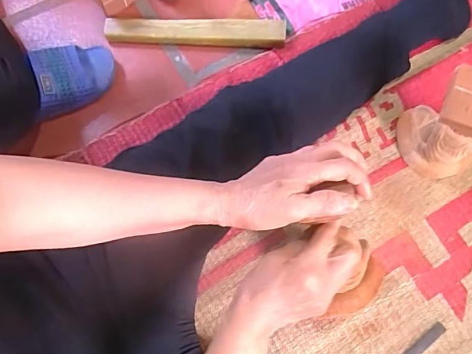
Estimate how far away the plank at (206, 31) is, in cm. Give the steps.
Endpoints: (104, 33), (287, 33)
True size ≈ 28.9 cm
Size in the image = 287 − 104 = 183 px
Focal length ≈ 400 px
Depth = focal length × true size / size in the image = 400 × 28.9 / 183 = 63.2 cm
